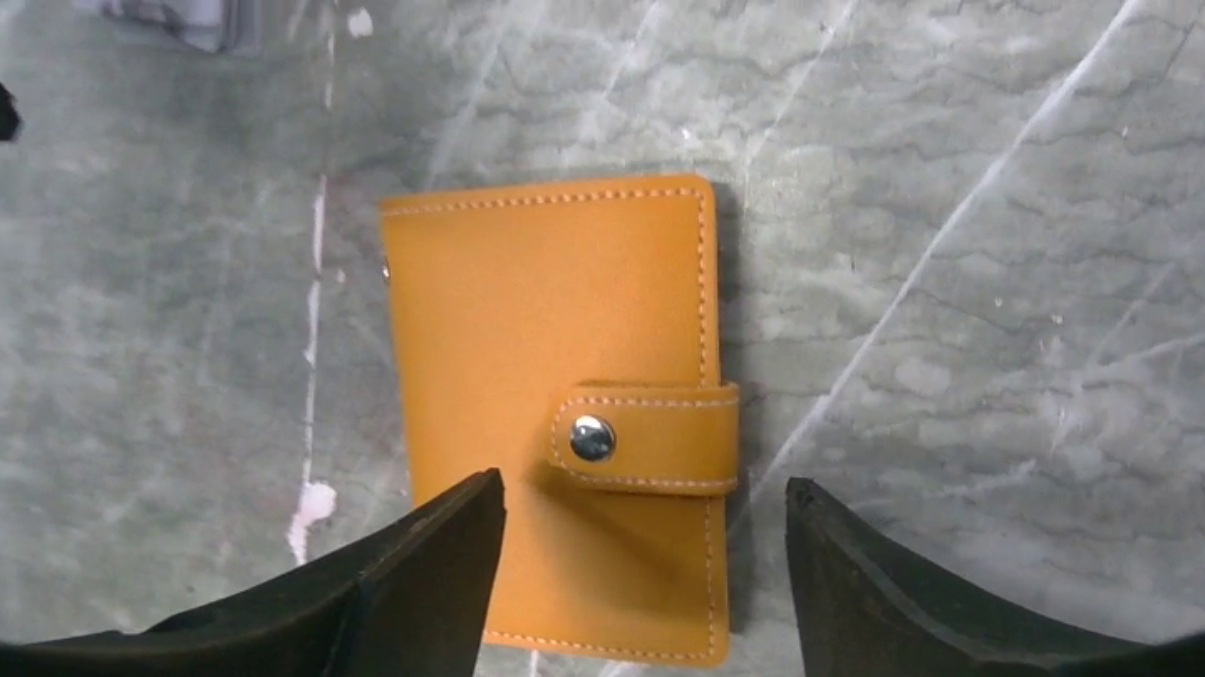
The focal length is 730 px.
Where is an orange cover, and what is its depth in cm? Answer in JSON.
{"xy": [553, 300], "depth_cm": 15.1}
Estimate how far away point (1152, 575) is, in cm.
13.4
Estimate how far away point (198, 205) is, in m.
0.202
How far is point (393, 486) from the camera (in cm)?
19.5
